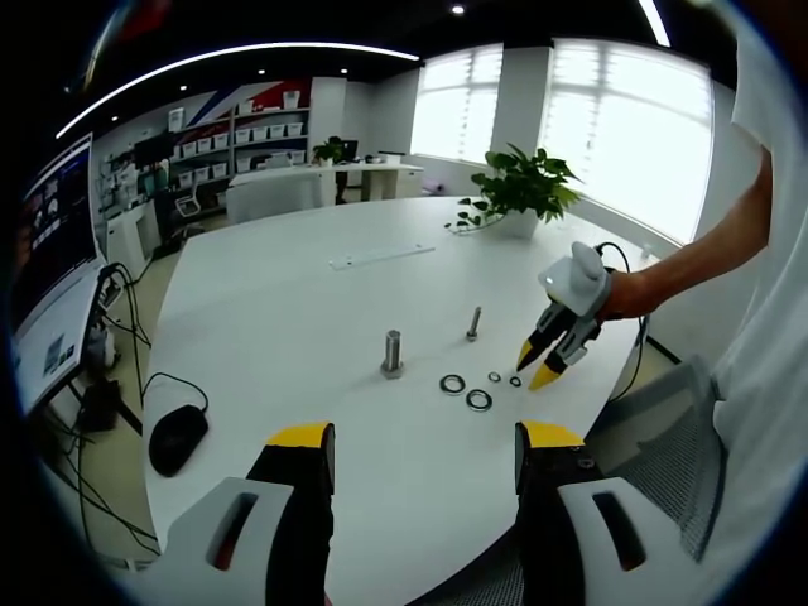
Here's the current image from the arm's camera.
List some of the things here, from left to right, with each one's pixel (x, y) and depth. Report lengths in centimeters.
1. white storage bin: [291, 99], 317.4 cm
2. white storage bin: [294, 129], 349.7 cm
3. green potted plant: [328, 153], 263.7 cm
4. white desk: [390, 327], 44.7 cm
5. large metal bolt: [392, 368], 35.8 cm
6. green potted plant: [522, 191], 86.2 cm

